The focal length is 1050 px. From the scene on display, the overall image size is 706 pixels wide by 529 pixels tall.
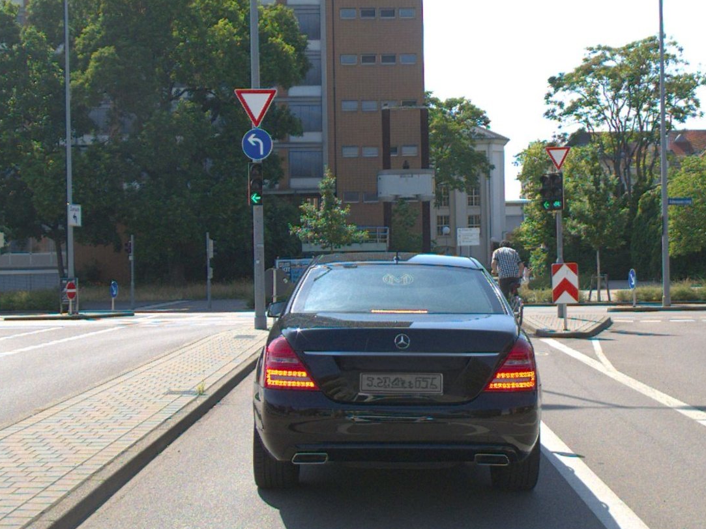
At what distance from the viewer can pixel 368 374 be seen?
5.99 m

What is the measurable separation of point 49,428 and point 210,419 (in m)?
1.61

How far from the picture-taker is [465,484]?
6.70 m

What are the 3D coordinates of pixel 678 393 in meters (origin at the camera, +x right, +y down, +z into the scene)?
(3.71, 1.41, 11.86)

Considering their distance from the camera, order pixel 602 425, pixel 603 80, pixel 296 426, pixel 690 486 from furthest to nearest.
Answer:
1. pixel 603 80
2. pixel 602 425
3. pixel 690 486
4. pixel 296 426

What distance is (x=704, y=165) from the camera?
173ft

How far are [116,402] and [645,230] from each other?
202 feet

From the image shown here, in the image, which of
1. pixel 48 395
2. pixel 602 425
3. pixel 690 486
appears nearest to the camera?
pixel 690 486

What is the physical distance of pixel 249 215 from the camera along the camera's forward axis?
61844mm

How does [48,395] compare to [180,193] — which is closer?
[48,395]

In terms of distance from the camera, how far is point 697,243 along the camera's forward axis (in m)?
60.8

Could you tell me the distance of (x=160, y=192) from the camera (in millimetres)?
59235

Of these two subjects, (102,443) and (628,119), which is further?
(628,119)

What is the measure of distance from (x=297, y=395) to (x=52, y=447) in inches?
104

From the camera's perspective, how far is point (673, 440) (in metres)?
8.84

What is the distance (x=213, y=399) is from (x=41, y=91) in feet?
165

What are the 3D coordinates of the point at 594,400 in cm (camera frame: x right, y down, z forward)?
(261, 140, 1131)

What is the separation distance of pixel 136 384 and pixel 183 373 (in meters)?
1.10

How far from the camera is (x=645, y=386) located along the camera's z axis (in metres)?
12.6

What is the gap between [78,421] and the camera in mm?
9068

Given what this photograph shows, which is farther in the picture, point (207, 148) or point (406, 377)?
point (207, 148)

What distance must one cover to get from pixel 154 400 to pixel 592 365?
7.16 m

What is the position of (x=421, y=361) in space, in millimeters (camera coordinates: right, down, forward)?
(391, 527, 6009)
